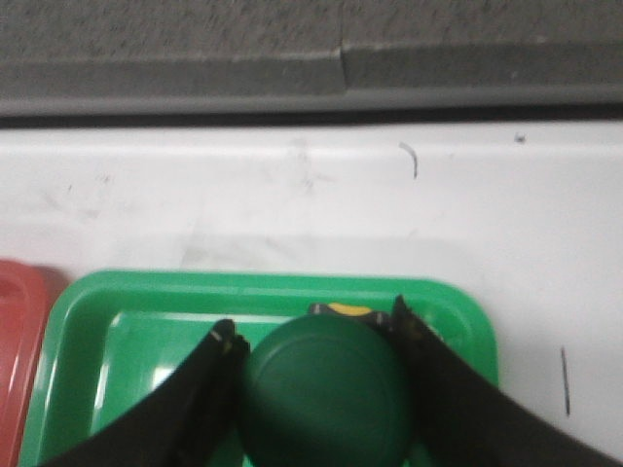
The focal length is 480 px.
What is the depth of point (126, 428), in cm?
7.1
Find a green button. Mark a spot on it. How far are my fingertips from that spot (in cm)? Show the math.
Where the fingertips would meet: at (320, 353), depth ≈ 11.7 cm
Green button: at (325, 391), depth ≈ 8.7 cm
Ahead = object depth − fingertip depth = 8.7 − 11.7 = -3.0 cm
Right of the fingertips ≈ 0.0 cm
Down from the fingertips ≈ -0.1 cm
Straight-line distance = √(ahead² + right² + down²) = √((-3.0)² + 0.0² + (-0.1)²) = 3.0 cm
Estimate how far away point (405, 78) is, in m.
0.269
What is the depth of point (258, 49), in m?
0.256
